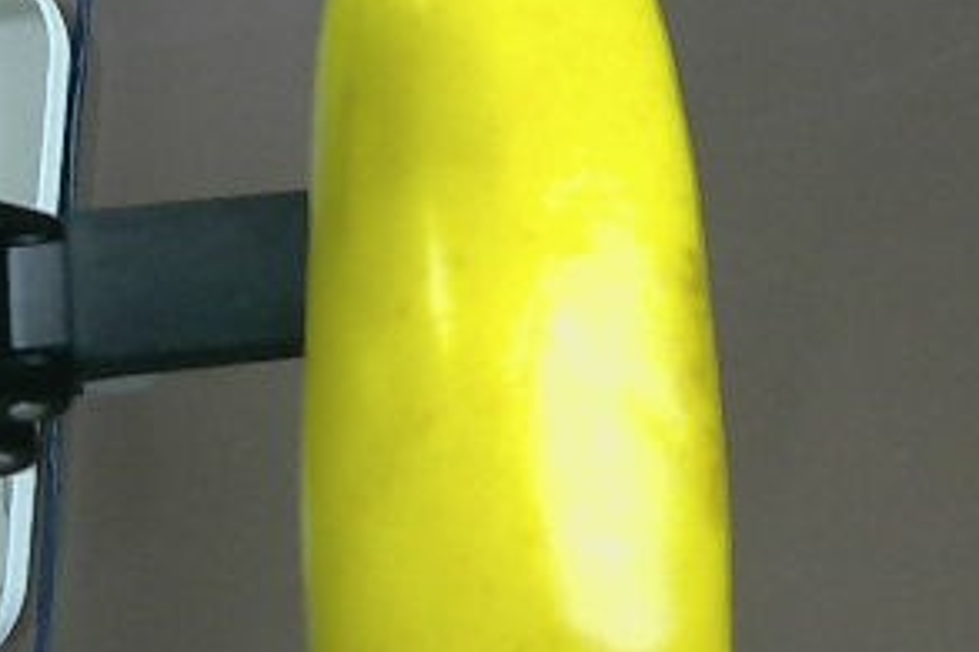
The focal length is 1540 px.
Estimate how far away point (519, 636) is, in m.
0.121
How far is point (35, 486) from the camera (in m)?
0.593
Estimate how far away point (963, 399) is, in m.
0.358
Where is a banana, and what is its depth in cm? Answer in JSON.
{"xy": [512, 499], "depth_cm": 12.3}
